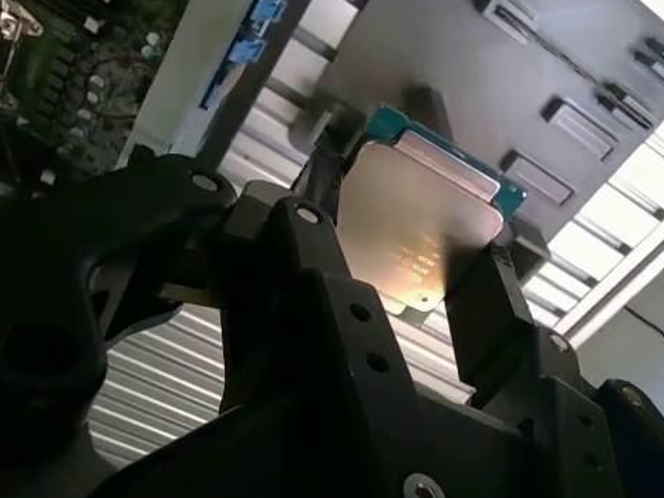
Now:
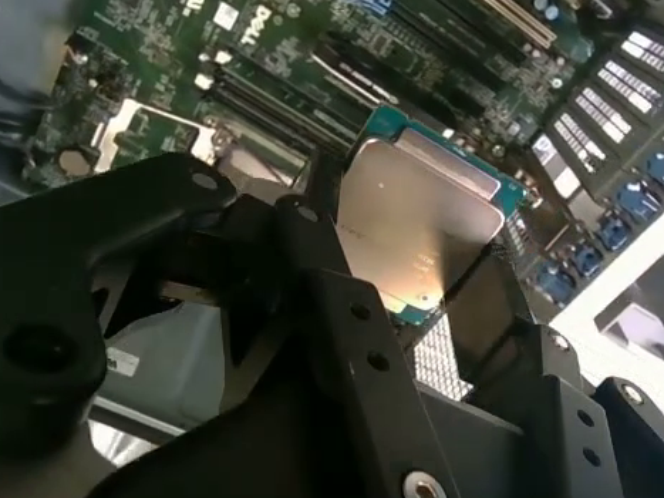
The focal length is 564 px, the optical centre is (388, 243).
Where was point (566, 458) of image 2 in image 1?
on the gripper
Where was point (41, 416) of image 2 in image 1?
on the gripper
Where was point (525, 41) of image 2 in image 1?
out of view
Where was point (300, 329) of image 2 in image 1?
on the gripper
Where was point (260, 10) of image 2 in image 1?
out of view
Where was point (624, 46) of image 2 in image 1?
out of view
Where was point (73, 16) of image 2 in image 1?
out of view
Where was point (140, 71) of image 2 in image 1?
out of view
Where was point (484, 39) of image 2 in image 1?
out of view
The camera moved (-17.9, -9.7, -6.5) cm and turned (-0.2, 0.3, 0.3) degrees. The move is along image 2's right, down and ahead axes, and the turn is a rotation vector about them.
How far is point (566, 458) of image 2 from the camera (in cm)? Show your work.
Same point in image 1: it moves with the camera, so can't triangulate
Depth by eye ~ 7.9 cm
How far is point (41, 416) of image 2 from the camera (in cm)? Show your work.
Same point in image 1: it moves with the camera, so can't triangulate
Depth by eye ~ 5.8 cm
